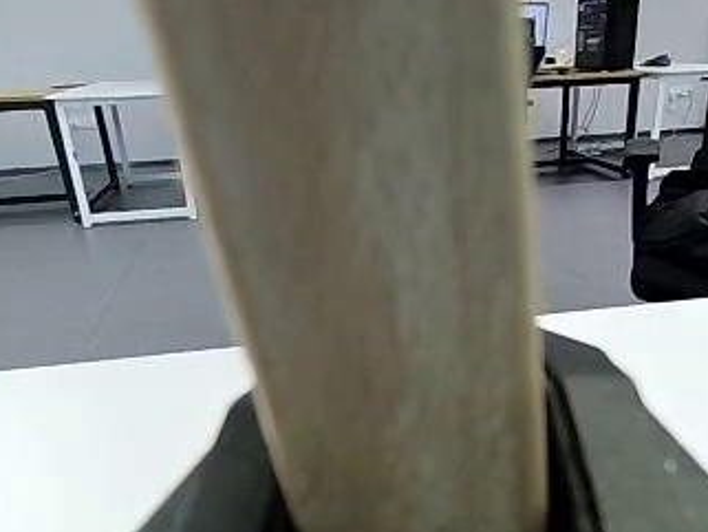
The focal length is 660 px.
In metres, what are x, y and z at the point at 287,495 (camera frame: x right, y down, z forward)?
(-0.006, 0.021, 0.059)

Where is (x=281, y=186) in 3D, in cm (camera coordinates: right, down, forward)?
(-0.6, -0.6, 5.3)

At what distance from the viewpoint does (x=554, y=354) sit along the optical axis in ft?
0.244

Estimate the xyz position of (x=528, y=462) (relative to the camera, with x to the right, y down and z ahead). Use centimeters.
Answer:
(1.6, 1.8, 5.7)

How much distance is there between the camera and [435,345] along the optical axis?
0.182 feet

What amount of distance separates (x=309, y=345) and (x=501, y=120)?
0.024m

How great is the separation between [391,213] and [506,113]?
1.1 cm

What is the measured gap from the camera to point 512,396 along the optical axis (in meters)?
0.056

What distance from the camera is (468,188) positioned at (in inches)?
2.08

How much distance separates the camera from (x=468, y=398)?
0.184ft

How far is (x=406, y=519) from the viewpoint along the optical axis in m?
0.059

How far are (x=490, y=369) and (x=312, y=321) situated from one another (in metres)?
0.016

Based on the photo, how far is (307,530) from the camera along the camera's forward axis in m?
0.060

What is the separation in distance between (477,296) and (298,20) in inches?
0.98

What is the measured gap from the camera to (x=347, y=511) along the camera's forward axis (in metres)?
0.059

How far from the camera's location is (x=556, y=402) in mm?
68
